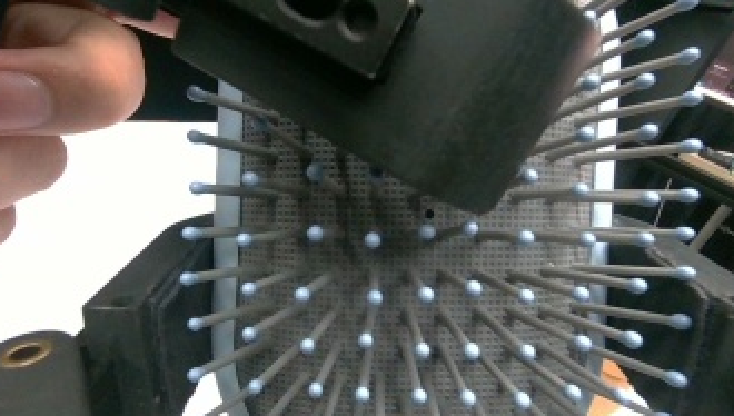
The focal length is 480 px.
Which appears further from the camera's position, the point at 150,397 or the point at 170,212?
the point at 170,212

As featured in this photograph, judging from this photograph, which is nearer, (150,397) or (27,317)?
(150,397)

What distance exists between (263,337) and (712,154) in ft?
4.905

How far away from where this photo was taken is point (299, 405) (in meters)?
0.085

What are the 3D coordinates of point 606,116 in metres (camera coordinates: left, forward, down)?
(-0.043, 0.087, -0.016)

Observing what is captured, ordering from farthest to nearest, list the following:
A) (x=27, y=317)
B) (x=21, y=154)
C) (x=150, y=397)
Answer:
(x=27, y=317)
(x=21, y=154)
(x=150, y=397)

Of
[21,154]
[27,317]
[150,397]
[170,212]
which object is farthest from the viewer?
[170,212]

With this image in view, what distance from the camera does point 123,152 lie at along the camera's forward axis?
1.255 feet

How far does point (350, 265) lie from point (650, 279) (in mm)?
53

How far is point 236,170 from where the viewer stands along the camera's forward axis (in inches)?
3.33

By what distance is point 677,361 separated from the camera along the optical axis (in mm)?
77

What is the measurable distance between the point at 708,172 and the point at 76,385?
1309mm

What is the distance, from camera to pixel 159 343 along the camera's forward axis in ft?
0.227

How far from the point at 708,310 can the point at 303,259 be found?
0.211 ft

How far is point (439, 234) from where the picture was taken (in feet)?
0.267

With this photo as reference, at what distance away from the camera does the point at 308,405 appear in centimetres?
8.5

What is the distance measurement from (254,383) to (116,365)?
2.0 cm

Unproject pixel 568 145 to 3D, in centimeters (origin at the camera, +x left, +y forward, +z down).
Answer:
(-3.5, 8.3, -1.1)

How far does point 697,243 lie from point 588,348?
1654 millimetres

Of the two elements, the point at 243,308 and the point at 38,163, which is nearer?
the point at 243,308

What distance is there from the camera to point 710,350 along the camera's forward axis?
72 millimetres

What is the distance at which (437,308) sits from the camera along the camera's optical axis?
3.28 inches

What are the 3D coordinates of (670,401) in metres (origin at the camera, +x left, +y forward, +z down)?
(-0.051, 0.079, 0.032)
